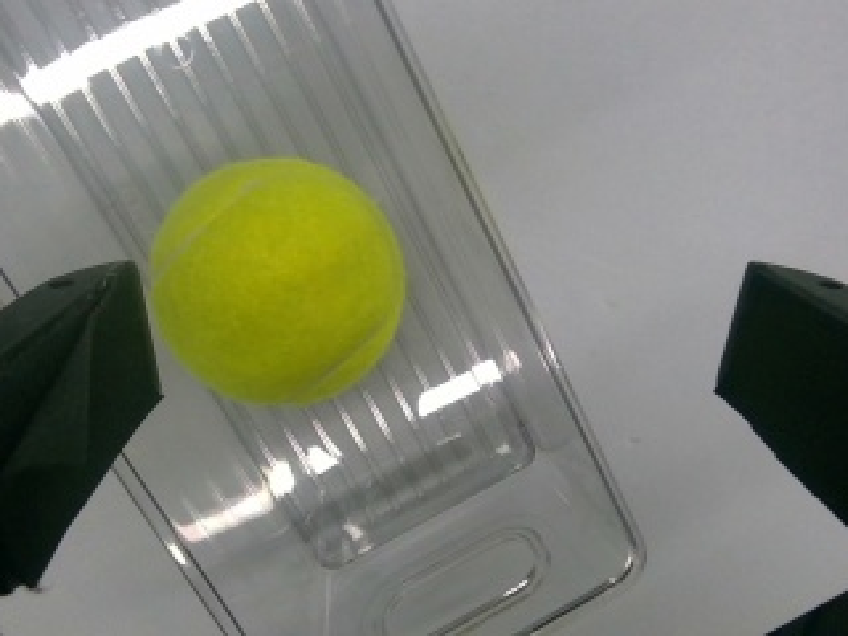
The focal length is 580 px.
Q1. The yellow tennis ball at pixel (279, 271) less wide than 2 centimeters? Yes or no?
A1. no

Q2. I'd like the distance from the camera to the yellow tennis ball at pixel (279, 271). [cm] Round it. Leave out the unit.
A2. 13

